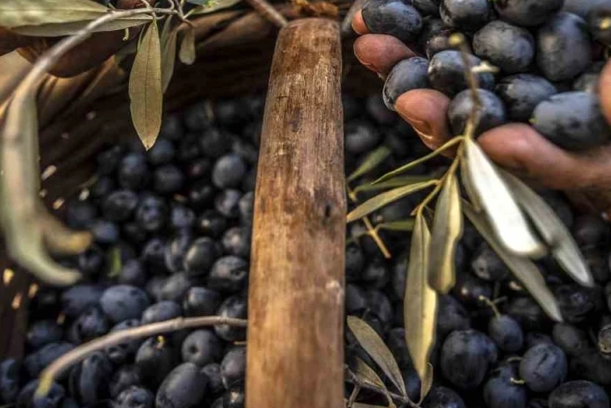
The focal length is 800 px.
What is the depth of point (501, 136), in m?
0.422
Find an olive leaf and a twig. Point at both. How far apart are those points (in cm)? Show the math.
Olive leaf: at (23, 190), depth ≈ 33.4 cm
Twig: at (129, 337), depth ≈ 43.8 cm
Offset in the image plane ≈ 8.9 cm
Depth offset = 43.8 - 33.4 = 10.4 cm
Straight-line distance = sqrt(offset in the image plane^2 + depth offset^2) = sqrt(8.9^2 + 10.4^2) = 13.7 cm
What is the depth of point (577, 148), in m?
0.422
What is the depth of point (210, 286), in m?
0.651
